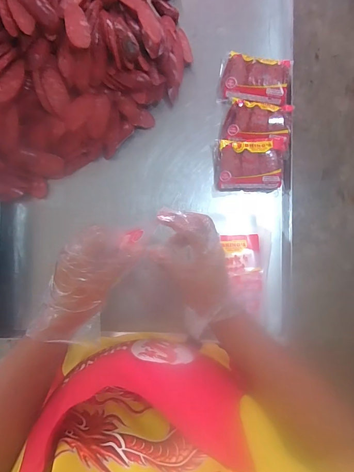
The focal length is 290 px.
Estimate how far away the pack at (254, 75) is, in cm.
61.5
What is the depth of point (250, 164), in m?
0.580
